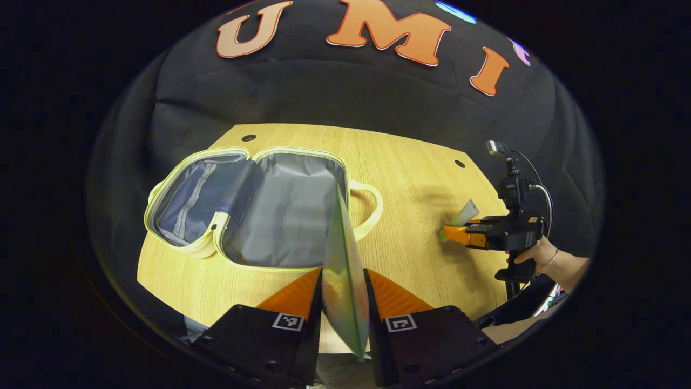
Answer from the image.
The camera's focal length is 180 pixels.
real distance the spot at (251,104) to the spot at (200,186) (centimeters) = 44.6
the spot at (433,86) z distance from camera (centimeters) = 43.7
camera-to-spot at (251,104) distance (centimeters) = 52.0
viewer distance to the spot at (323,137) (centimeters) = 57.5
less depth (the spot at (391,152) vs the spot at (200,186)) = spot at (200,186)
